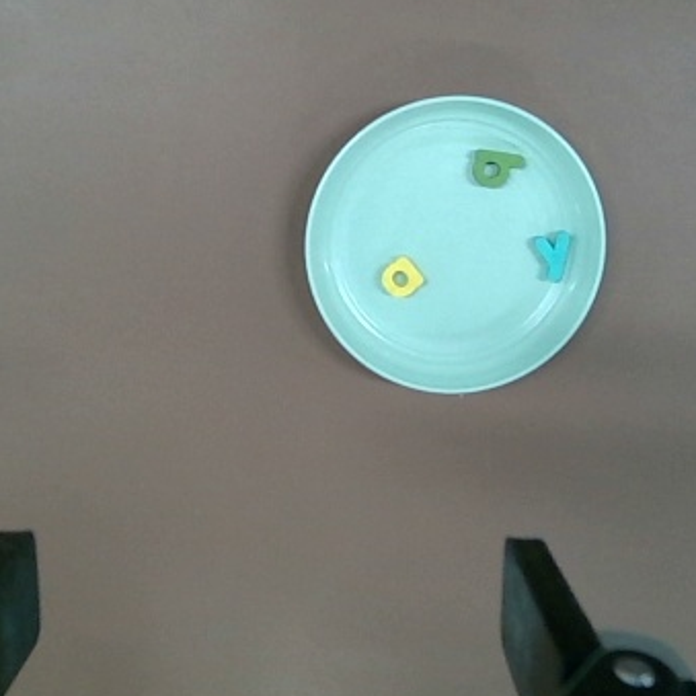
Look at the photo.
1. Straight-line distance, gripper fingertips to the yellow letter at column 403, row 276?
39.0 centimeters
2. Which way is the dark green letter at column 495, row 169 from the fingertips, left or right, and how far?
right by 12.6 centimeters
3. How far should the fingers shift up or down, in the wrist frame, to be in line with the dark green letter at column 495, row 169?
up by 8.1 centimeters
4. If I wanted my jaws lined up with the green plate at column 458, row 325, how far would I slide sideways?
right by 10.4 centimeters
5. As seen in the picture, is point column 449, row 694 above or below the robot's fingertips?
below
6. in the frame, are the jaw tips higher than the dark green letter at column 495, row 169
no
